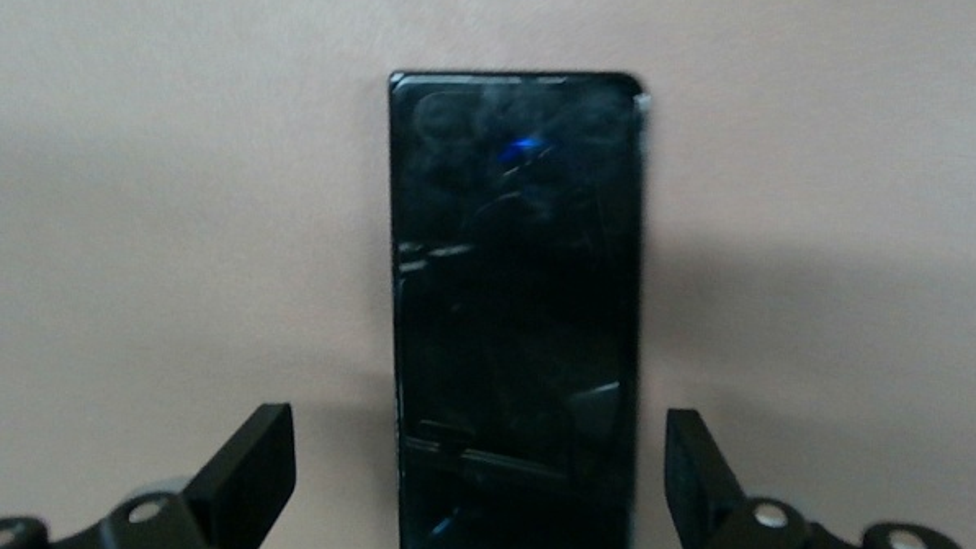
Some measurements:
Prompt: Would a 1 centimeter advance of the TCP along its approach vector fall short of the black flip phone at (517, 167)?
Response: Yes.

